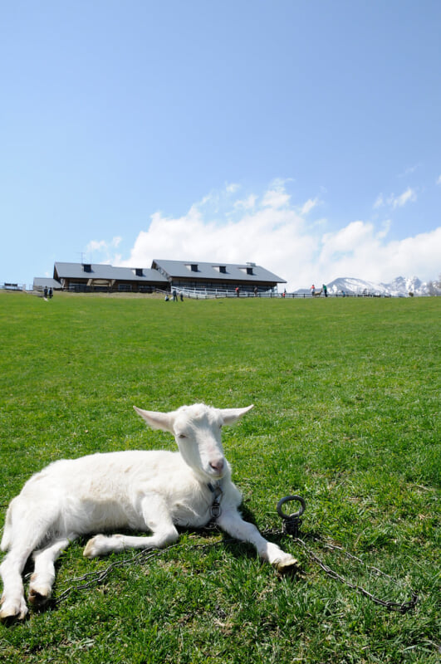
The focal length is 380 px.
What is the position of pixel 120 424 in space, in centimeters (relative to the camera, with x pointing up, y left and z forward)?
(-203, 219, 823)

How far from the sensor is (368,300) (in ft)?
161

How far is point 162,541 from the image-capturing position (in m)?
3.70

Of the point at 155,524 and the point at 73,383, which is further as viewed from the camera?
the point at 73,383

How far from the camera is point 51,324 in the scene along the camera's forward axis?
26547 millimetres

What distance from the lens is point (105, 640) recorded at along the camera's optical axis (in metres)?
2.79

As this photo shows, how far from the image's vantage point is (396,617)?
2.70m

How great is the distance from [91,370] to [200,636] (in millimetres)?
12452

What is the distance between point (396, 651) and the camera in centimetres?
245

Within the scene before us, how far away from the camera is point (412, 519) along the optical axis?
394cm

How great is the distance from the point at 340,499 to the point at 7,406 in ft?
29.8

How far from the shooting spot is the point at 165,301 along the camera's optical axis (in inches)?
2153

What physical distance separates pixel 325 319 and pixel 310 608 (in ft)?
90.6

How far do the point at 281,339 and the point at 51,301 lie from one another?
36.8 m

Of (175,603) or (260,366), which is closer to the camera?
(175,603)

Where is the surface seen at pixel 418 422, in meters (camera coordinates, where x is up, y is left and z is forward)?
(-1.57, -3.43, 6.48)

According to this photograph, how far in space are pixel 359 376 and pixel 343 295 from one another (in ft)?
227

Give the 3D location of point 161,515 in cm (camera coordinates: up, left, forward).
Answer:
(-192, 62, 394)

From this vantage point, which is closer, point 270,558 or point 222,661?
point 222,661

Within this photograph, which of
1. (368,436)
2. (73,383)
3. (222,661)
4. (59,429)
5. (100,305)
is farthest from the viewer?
(100,305)

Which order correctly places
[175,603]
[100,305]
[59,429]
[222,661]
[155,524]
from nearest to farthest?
[222,661], [175,603], [155,524], [59,429], [100,305]

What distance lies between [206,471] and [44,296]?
60939mm

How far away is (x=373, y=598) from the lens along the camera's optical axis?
282cm
